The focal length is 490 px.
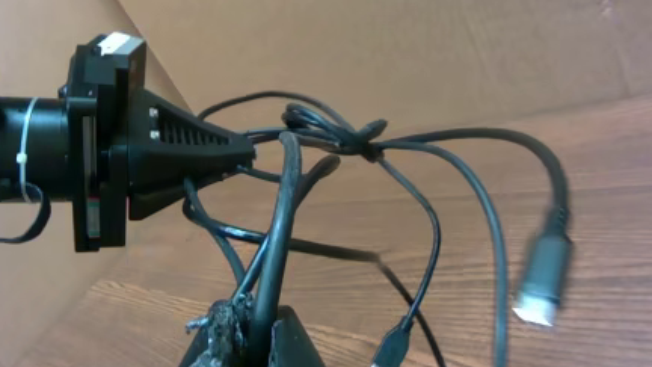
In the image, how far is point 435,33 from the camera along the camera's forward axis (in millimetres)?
678

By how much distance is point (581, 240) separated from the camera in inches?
19.11

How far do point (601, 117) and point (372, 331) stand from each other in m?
0.371

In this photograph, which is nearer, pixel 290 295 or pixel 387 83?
pixel 290 295

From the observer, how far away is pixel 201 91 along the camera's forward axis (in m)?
1.024

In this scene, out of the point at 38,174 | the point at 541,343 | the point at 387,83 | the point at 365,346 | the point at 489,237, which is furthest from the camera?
the point at 387,83

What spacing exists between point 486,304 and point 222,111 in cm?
71.5

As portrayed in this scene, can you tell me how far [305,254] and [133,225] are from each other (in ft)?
1.899

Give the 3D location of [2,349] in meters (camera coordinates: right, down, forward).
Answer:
(-0.587, 0.304, 0.842)

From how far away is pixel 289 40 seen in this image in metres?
0.809

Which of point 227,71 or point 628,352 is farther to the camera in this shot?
point 227,71

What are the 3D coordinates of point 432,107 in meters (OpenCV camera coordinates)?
(0.158, -0.115, 0.759)

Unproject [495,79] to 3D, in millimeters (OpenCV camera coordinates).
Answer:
(225, -141, 679)

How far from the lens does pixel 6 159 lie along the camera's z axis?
0.708 feet

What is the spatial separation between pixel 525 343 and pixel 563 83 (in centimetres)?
35.5

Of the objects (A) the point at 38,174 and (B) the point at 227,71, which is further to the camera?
(B) the point at 227,71

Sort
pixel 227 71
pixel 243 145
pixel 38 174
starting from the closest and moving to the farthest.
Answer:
pixel 38 174
pixel 243 145
pixel 227 71

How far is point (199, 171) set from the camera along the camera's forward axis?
0.265 metres

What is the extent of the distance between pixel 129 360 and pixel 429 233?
0.455 meters

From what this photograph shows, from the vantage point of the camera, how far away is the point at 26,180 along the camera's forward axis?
0.222 metres

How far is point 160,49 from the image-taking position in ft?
3.301

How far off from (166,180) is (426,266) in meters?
0.370

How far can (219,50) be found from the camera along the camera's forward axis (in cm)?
91.3
